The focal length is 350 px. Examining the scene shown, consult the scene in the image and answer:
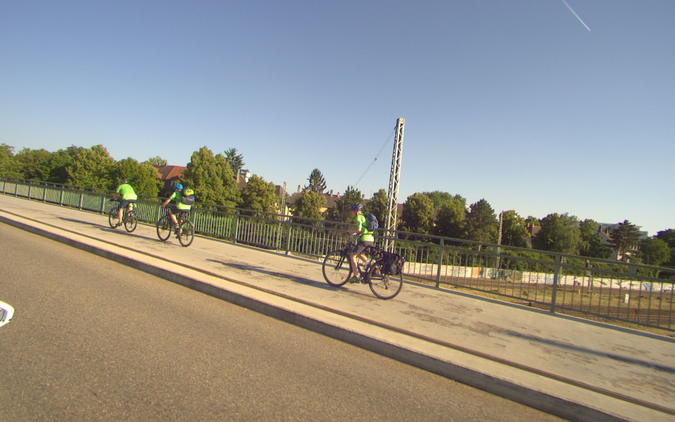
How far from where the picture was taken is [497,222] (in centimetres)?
7882

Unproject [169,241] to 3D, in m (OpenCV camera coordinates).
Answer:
(-4.99, 0.60, 10.21)

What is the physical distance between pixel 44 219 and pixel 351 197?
57.9m

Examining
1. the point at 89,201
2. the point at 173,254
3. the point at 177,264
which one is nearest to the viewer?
the point at 177,264

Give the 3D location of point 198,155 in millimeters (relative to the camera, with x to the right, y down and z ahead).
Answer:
(-28630, -12677, 70559)

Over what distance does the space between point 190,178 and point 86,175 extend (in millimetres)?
19590

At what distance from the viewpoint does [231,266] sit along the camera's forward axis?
7870 mm

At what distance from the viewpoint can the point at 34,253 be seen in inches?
284

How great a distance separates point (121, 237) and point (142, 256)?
10.7 feet

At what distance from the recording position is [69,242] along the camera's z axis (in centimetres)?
875

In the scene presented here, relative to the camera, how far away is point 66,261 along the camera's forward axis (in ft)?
22.6

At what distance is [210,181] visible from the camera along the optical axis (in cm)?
6928

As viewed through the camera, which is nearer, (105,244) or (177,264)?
(177,264)

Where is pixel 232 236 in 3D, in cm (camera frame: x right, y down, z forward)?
(-379, 56, 1235)

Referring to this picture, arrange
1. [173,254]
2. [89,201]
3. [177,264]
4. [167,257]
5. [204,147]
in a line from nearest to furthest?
[177,264] < [167,257] < [173,254] < [89,201] < [204,147]

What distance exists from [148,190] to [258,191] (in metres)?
24.1

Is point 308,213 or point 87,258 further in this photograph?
point 308,213

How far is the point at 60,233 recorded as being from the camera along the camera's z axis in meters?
9.46

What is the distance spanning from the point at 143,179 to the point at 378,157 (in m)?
50.8

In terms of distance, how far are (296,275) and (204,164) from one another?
225 ft

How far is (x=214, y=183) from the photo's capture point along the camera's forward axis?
69135 mm

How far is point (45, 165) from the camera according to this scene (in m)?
73.1

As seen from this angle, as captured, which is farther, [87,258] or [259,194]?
[259,194]
